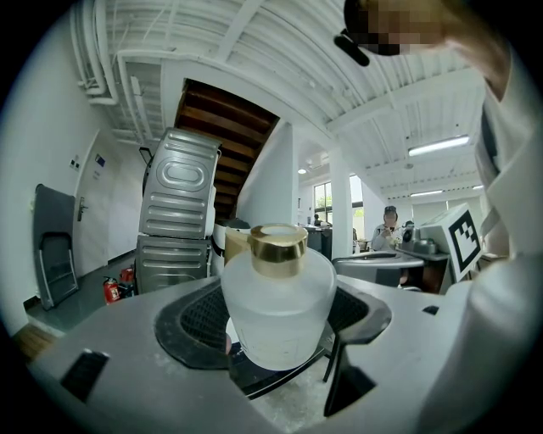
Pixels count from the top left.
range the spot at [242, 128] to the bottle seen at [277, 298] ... 2.0 m
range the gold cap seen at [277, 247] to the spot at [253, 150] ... 2.1 m
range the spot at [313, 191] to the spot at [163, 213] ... 7.2 m
